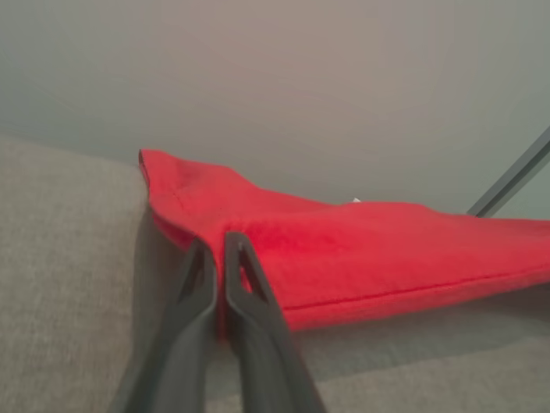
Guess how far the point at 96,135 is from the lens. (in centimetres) Looks like 45.7 centimetres.
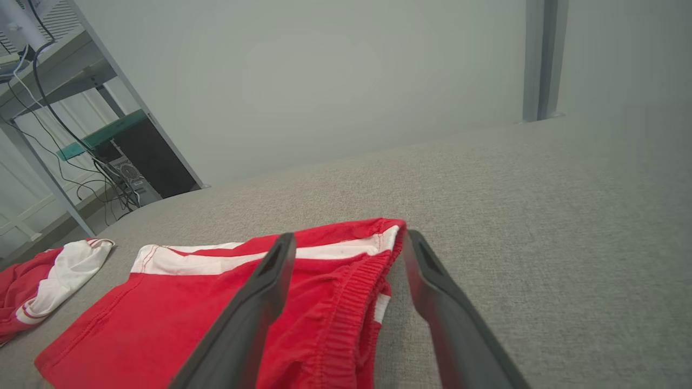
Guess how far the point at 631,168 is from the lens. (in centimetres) Looks like 21.3 centimetres.
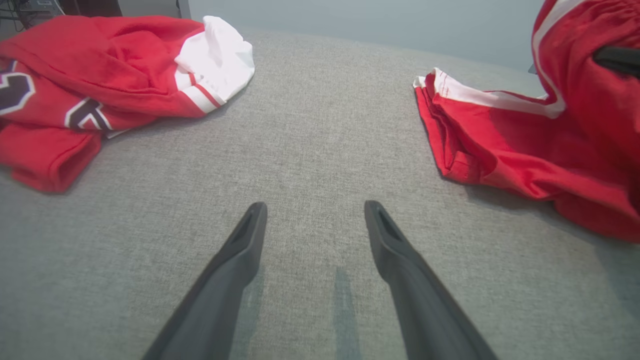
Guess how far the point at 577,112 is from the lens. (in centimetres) Looks like 16.7 centimetres.
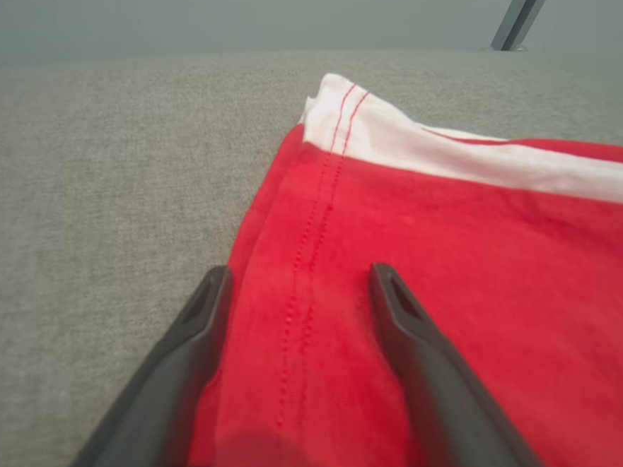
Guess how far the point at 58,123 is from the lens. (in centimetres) Looks like 13.5 centimetres.
